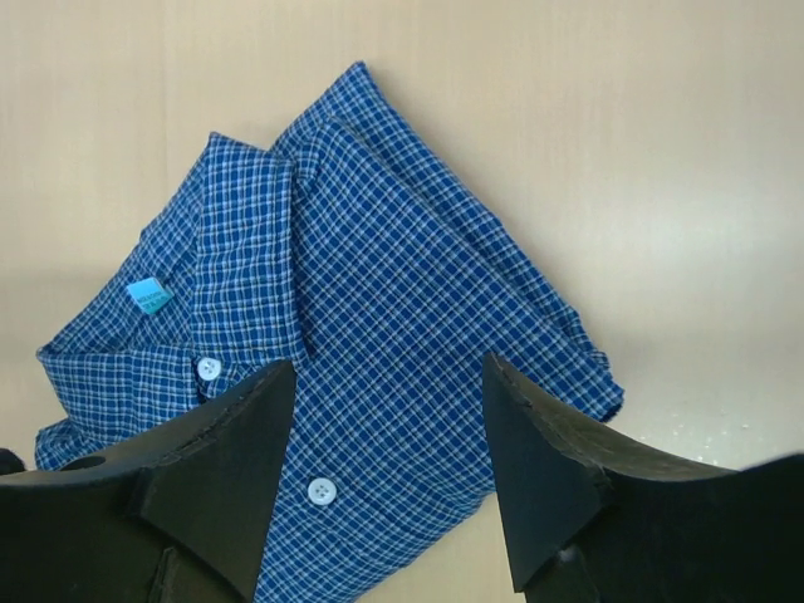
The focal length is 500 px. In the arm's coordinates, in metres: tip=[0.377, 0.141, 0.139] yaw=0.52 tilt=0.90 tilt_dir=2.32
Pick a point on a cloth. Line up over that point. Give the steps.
Cloth: pixel (333, 251)
Where the gripper would land: (437, 347)
Offset right in the image ≈ -0.047 m
Offset up in the image ≈ 0.043 m
Image right, in the arm's axes = (cos(yaw), sin(yaw)) = (cos(0.52), sin(0.52)) = (0.868, 0.497)
Image up, in the arm's axes = (-sin(yaw), cos(yaw)) = (-0.497, 0.868)
Move = offset right * image right + offset up * image up = -0.047 * (0.868, 0.497) + 0.043 * (-0.497, 0.868) = (-0.062, 0.014) m
Target = tip + move = (0.377, 0.141) + (-0.062, 0.014) = (0.315, 0.155) m
Length of the move = sqrt((-0.062)^2 + 0.014^2) = 0.064 m
Lined up before the move (within 0.02 m)? 0.064 >= 0.02, so no
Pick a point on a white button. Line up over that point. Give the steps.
White button: pixel (322, 490)
Where the gripper would land: (437, 347)
Offset right in the image ≈ -0.054 m
Offset up in the image ≈ -0.066 m
Image right, in the arm's axes = (cos(yaw), sin(yaw)) = (cos(0.52), sin(0.52)) = (0.868, 0.497)
Image up, in the arm's axes = (-sin(yaw), cos(yaw)) = (-0.497, 0.868)
Move = offset right * image right + offset up * image up = -0.054 * (0.868, 0.497) + (-0.066) * (-0.497, 0.868) = (-0.014, -0.084) m
Target = tip + move = (0.377, 0.141) + (-0.014, -0.084) = (0.363, 0.057) m
Length of the move = sqrt((-0.014)^2 + (-0.084)^2) = 0.085 m
Lined up before the move (within 0.02 m)? 0.085 >= 0.02, so no
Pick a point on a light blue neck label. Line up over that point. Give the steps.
Light blue neck label: pixel (148, 294)
Where the gripper would land: (437, 347)
Offset right in the image ≈ -0.147 m
Offset up in the image ≈ 0.025 m
Image right, in the arm's axes = (cos(yaw), sin(yaw)) = (cos(0.52), sin(0.52)) = (0.868, 0.497)
Image up, in the arm's axes = (-sin(yaw), cos(yaw)) = (-0.497, 0.868)
Move = offset right * image right + offset up * image up = -0.147 * (0.868, 0.497) + 0.025 * (-0.497, 0.868) = (-0.140, -0.051) m
Target = tip + move = (0.377, 0.141) + (-0.140, -0.051) = (0.237, 0.090) m
Length of the move = sqrt((-0.140)^2 + (-0.051)^2) = 0.149 m
Lined up before the move (within 0.02 m)? 0.149 >= 0.02, so no
